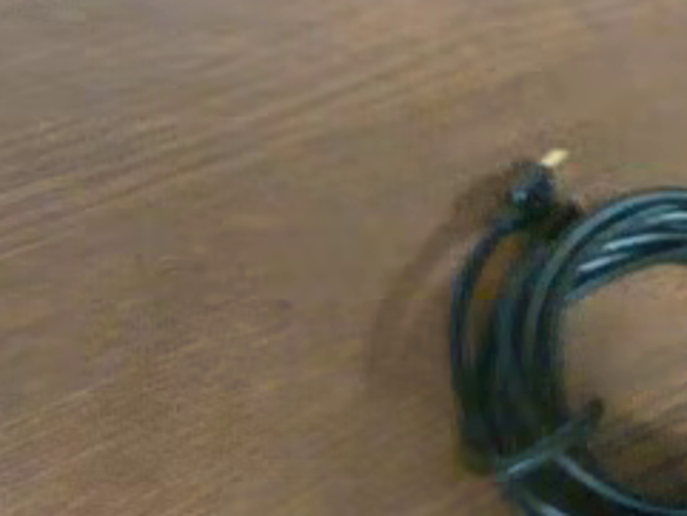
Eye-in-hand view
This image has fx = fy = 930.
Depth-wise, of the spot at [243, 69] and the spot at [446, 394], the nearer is the spot at [446, 394].
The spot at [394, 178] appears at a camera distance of 32.8 centimetres.
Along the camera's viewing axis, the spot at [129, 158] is 33.2 centimetres out.
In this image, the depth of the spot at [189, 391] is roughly 29.4 centimetres.
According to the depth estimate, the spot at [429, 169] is 33.0 centimetres from the camera.
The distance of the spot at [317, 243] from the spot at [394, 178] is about 3.7 centimetres.
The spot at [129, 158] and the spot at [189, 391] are 8.8 centimetres apart.
